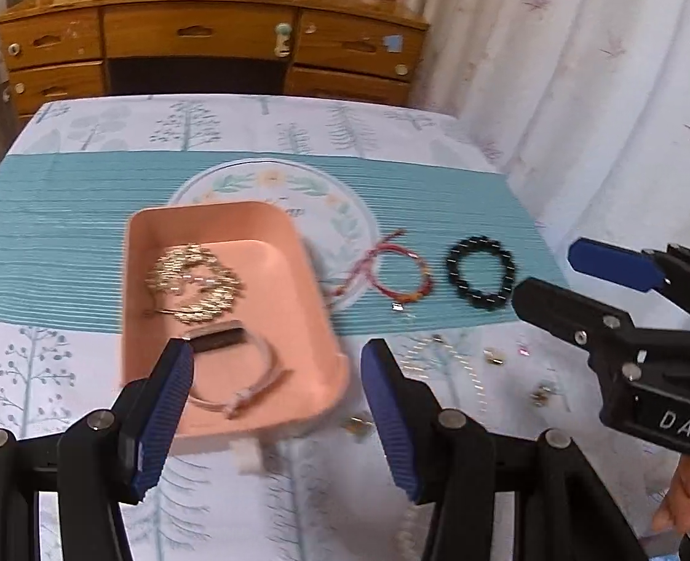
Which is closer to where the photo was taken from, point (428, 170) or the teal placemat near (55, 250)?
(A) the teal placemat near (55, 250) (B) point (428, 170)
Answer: A
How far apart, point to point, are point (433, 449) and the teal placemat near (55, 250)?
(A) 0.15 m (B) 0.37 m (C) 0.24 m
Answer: B
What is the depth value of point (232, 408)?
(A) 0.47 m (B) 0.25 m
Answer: B
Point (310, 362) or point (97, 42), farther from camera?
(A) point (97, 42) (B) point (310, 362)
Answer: A
